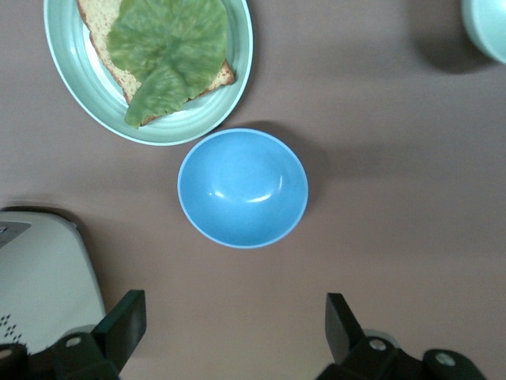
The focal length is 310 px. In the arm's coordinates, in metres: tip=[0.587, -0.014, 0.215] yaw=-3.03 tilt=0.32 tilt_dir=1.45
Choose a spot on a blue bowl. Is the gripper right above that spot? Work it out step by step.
Blue bowl: pixel (243, 181)
Where the gripper would land: (259, 178)
Error right in the picture ≈ -0.019 m
Error up in the picture ≈ -0.004 m
Picture right, in the arm's axes = (cos(yaw), sin(yaw)) = (cos(-3.03), sin(-3.03)) = (-0.994, -0.111)
Picture up, in the arm's axes = (-sin(yaw), cos(yaw)) = (0.111, -0.994)
Move = error right × picture right + error up × picture up = -0.019 × (-0.994, -0.111) + (-0.004) × (0.111, -0.994) = (0.018, 0.006) m
New position = tip + move = (0.587, -0.014) + (0.018, 0.006) = (0.605, -0.008) m
Length of the move = √(0.018² + 0.006²) = 0.019 m
Lined up (within 0.02 m)? 0.019 < 0.02, so yes
